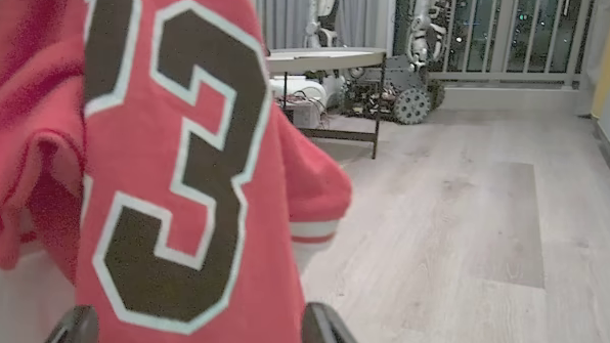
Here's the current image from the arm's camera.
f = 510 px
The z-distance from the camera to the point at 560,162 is 246.6cm.
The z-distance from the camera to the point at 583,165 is 242.9cm.
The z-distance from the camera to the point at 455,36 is 412.0cm.
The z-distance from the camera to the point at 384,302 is 121.7cm.
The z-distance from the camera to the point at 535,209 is 186.9cm.
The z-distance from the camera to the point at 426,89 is 346.1cm.
